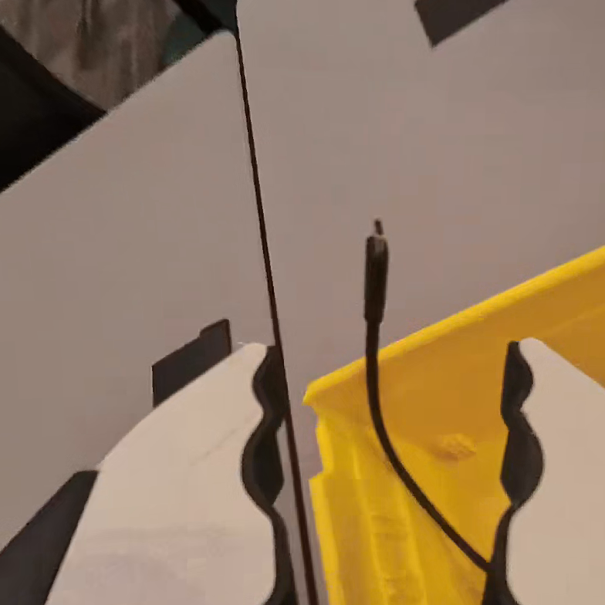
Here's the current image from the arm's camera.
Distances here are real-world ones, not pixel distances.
Prompt: what is distance between point [532, 526] and point [89, 111]
Response: 87.5 cm

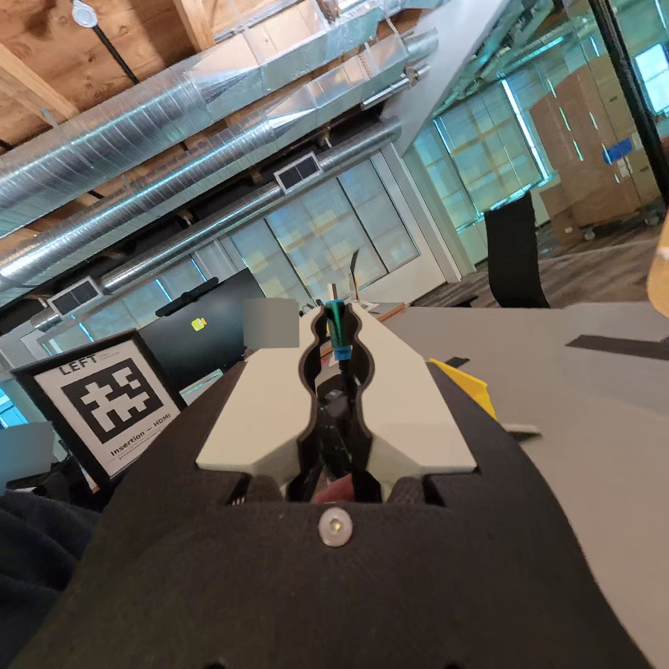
Prompt: what is distance between point [668, 87] and the green HDMI plug seen at [336, 331]
Response: 603.8 cm

